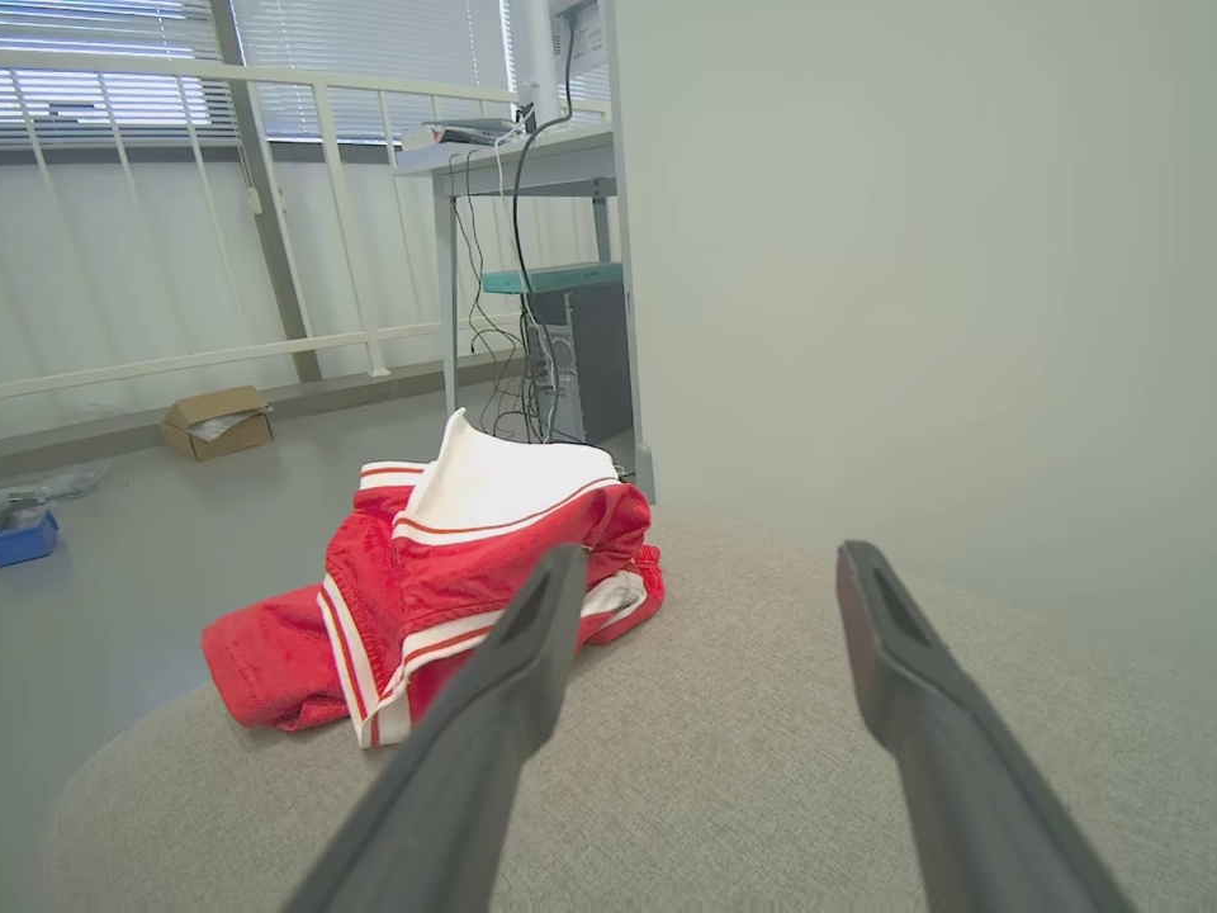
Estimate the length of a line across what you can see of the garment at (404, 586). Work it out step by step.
Actual size ≈ 22.1 cm
Edges: (213, 677), (624, 483)
Size in pixels = √((624 - 213)² + (677 - 483)²) = 454 px
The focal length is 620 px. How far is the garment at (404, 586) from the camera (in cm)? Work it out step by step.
Depth = focal length · actual size / size in pixels = 620 · 22.1 / 454 = 30.2 cm
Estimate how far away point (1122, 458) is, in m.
0.55
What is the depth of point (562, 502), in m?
0.34
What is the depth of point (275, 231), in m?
1.66
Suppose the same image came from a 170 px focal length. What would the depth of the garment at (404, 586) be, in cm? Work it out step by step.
Depth = focal length · actual size / size in pixels = 170 · 22.1 / 454 = 8.3 cm
